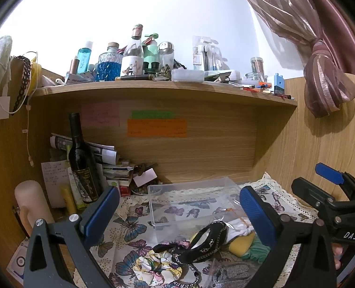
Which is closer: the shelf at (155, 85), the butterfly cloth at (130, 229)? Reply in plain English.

The shelf.

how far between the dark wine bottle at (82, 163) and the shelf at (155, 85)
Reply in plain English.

My estimate is 242 mm.

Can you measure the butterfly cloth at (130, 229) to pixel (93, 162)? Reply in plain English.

I'd say 191 mm.

